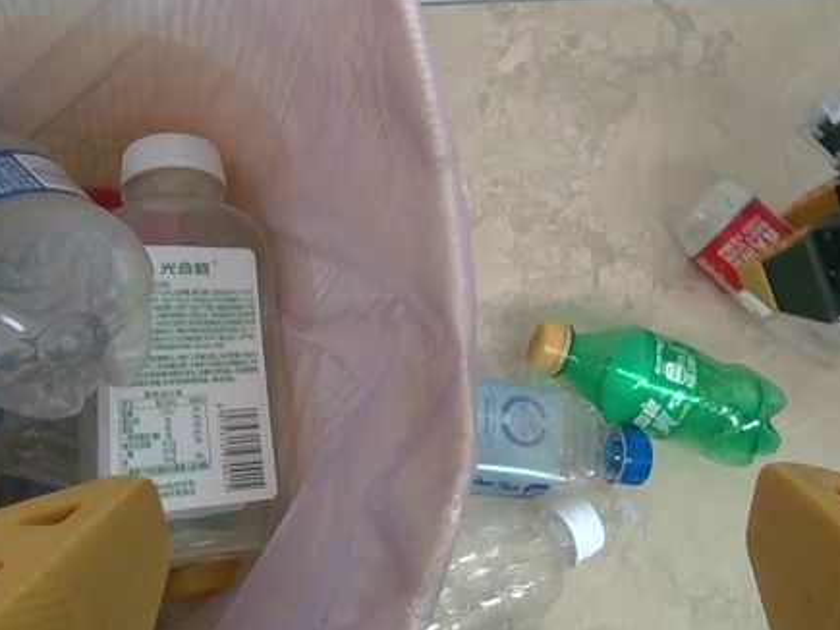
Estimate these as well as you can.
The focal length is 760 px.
[request] If a finger tracing straight across the picture must touch the crushed blue-labelled bottle seen at <8, 271> before the white-labelled bottle seen at <182, 348>, does it start from the left or right?
[reply] left
[request] To guide a person at the camera from the crushed blue-labelled bottle seen at <8, 271> to the white-labelled bottle seen at <182, 348>, do I say go left or right?
[reply] right
[request] Pulled directly away from the camera, would the pink liner seen at <414, 155> lead the way ahead of the white-labelled bottle seen at <182, 348>?
[reply] no
[request] If the camera were focused on the white-labelled bottle seen at <182, 348>, would switching to the pink liner seen at <414, 155> mean focusing nearer?
[reply] yes
